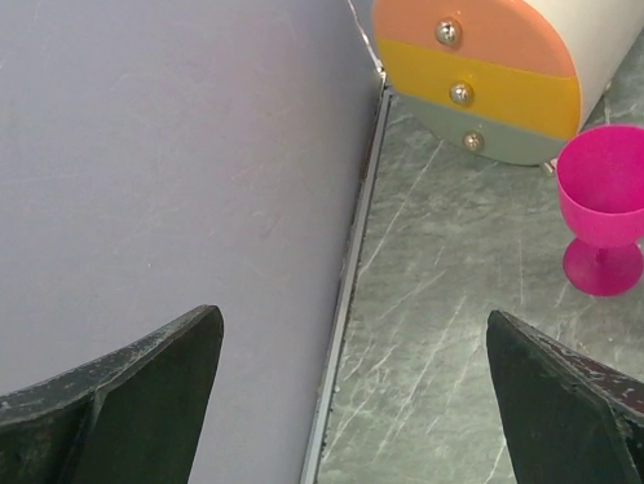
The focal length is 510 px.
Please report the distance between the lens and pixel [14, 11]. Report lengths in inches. 11.6 in
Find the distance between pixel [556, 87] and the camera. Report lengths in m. 0.425 m
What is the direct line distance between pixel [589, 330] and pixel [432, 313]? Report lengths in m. 0.158 m
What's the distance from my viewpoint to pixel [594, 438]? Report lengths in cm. 8.0 cm
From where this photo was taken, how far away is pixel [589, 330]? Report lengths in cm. 47.4 cm
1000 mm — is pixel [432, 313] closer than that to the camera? yes
